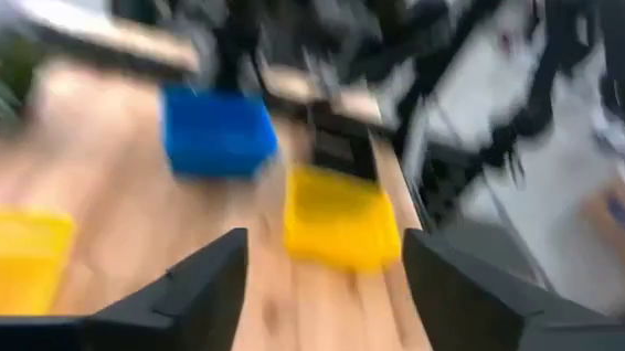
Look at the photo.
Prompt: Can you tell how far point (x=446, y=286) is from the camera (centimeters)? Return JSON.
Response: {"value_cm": 8.0}

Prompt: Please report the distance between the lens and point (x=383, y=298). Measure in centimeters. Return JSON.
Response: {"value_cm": 45.2}

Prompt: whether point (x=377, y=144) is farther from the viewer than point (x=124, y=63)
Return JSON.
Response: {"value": true}

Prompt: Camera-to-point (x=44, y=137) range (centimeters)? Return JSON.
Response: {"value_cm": 44.8}

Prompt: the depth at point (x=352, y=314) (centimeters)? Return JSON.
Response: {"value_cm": 42.0}

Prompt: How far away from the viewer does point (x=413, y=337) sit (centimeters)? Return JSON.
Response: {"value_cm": 42.5}

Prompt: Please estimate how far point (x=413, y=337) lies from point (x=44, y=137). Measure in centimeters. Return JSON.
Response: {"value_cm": 52.8}

